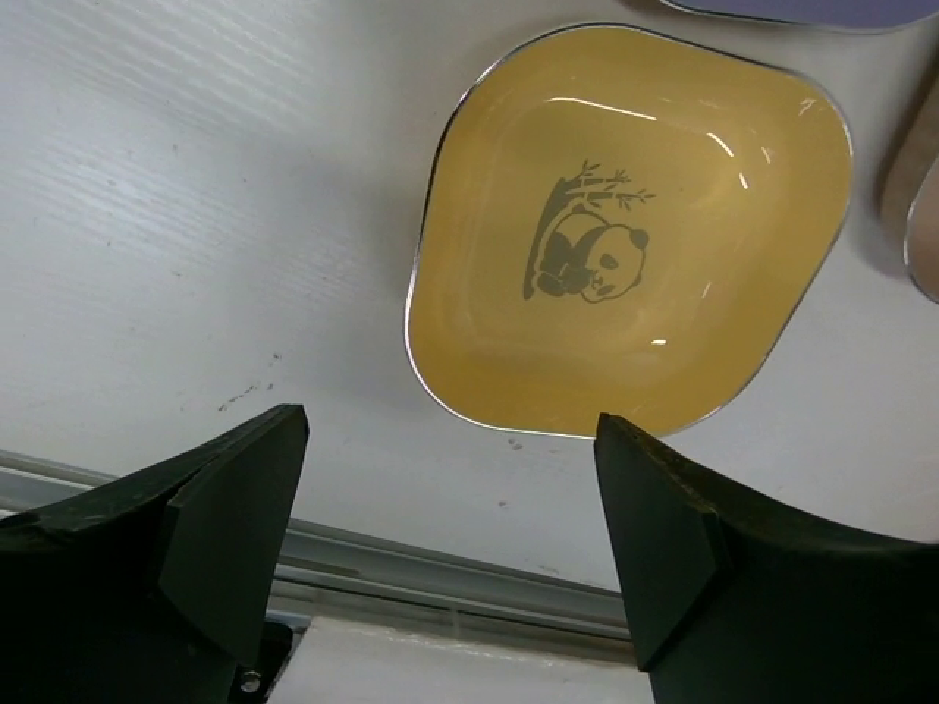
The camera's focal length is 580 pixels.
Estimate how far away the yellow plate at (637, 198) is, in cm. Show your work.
True span ~ 14.2 cm
Edges: (568, 432), (682, 42)
Span in pixels = sqrt((682 - 568)**2 + (432 - 42)**2) = 406 px
Depth = focal length * true span / span in pixels = 580 * 14.2 / 406 = 20.3 cm
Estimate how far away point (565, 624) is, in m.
0.376
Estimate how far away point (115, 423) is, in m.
0.242
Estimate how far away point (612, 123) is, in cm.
19.9
